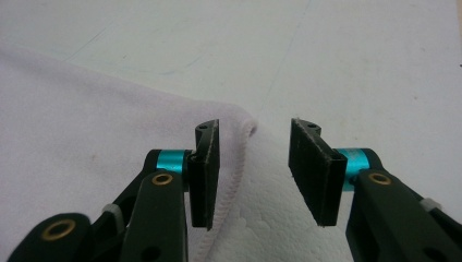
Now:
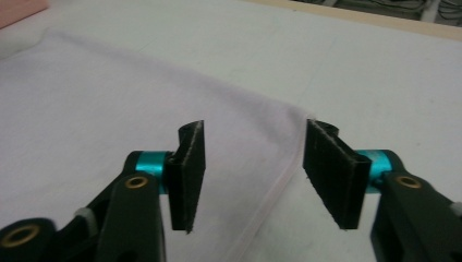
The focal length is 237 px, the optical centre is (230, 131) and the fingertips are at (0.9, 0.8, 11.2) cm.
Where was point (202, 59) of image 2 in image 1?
[166, 37]
